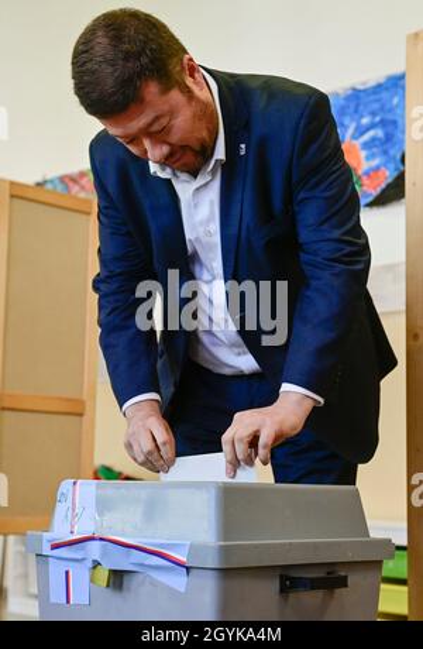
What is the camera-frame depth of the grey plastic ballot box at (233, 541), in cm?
103.5
